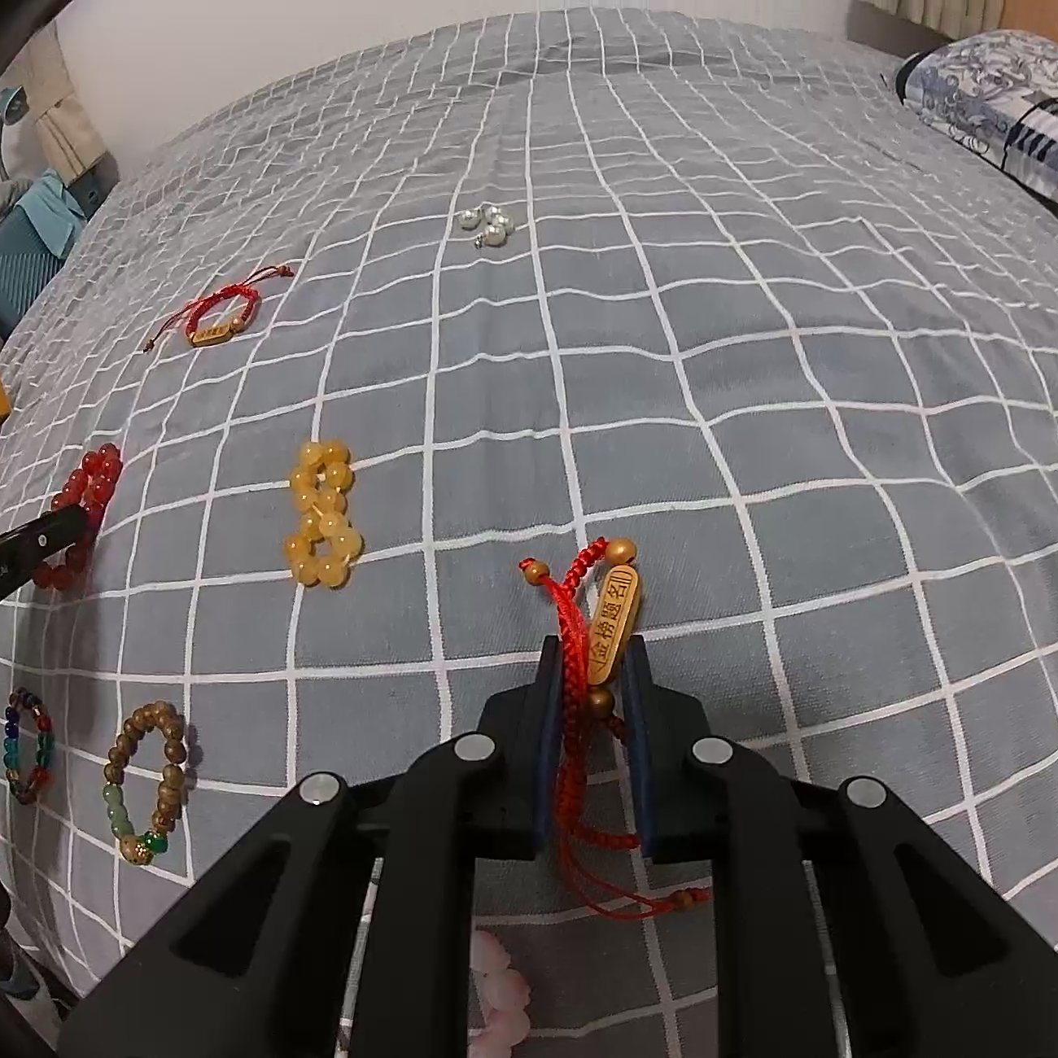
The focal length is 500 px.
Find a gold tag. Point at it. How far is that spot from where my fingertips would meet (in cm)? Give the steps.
Where the fingertips would meet: pixel (604, 667), depth ~ 12.9 cm
Gold tag: pixel (618, 592), depth ~ 11.7 cm
Forward = object depth - fingertip depth = 11.7 - 12.9 = -1.2 cm
Right of the fingertips ~ 0.3 cm
Down from the fingertips ~ -2.2 cm
Total distance = sqrt(forward**2 + right**2 + down**2) = sqrt((-1.2)**2 + 0.3**2 + (-2.2)**2) = 2.5 cm
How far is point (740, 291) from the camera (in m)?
0.195
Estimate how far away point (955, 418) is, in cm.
16.7
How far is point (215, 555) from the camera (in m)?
0.146
